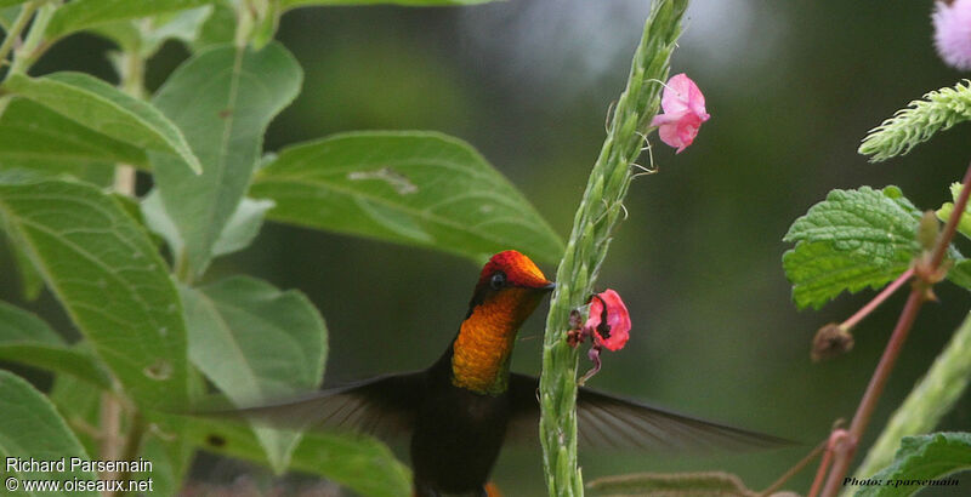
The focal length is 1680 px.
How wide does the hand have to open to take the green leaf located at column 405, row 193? About 2.2 cm.
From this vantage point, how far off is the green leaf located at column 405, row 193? About 32.7 cm.
